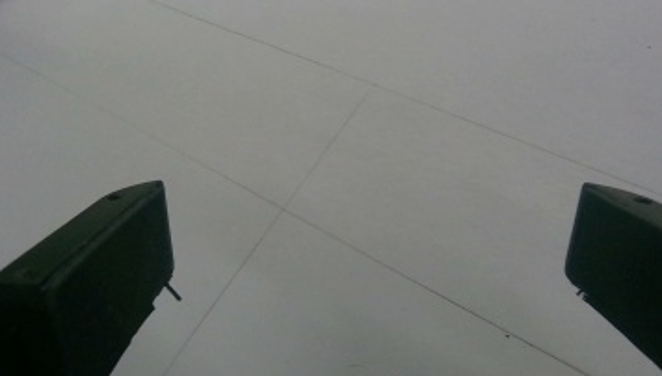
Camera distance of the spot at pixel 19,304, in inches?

2.2

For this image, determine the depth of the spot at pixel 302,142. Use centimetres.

22.2

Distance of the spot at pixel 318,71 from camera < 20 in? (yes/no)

Yes

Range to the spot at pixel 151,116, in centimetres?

24.3

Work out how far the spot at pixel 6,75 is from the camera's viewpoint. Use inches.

10.8

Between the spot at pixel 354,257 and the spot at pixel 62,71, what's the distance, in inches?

9.4

